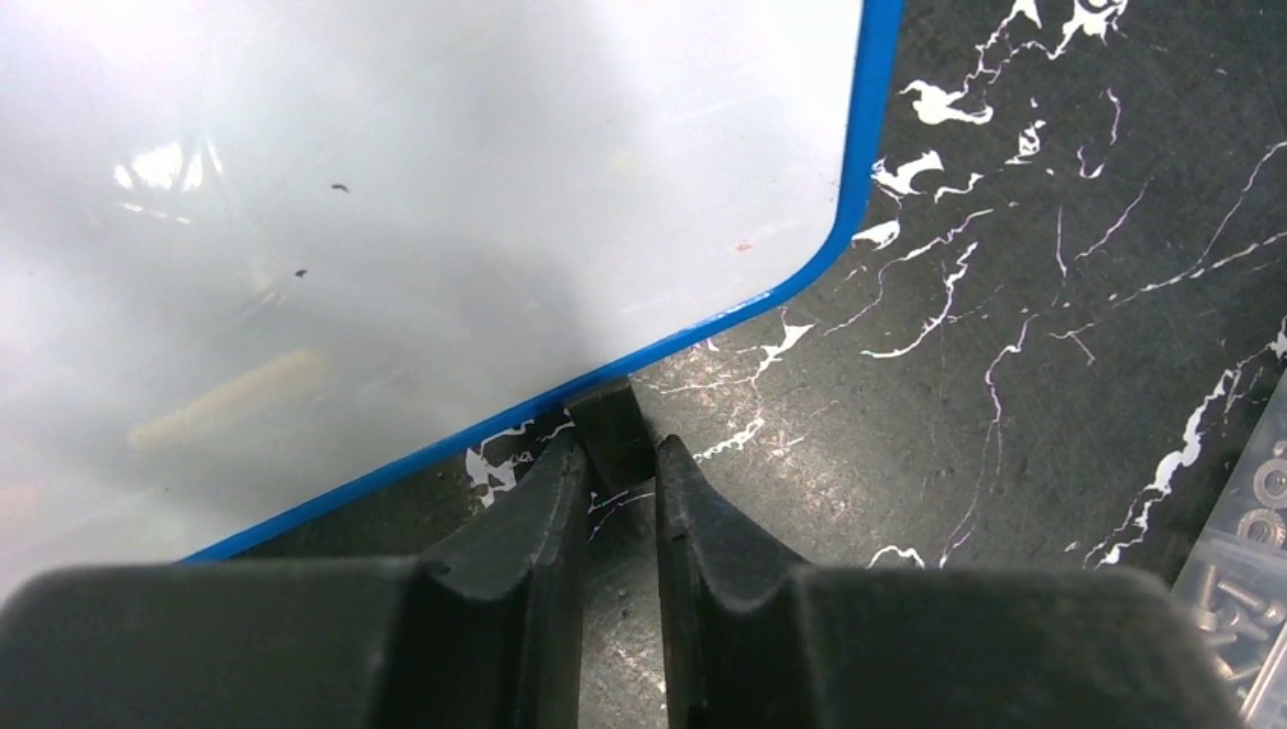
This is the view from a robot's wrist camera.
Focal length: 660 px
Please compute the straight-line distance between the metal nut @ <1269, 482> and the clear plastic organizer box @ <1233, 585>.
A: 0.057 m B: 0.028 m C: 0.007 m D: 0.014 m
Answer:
B
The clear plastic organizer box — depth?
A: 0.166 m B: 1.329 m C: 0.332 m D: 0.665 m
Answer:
A
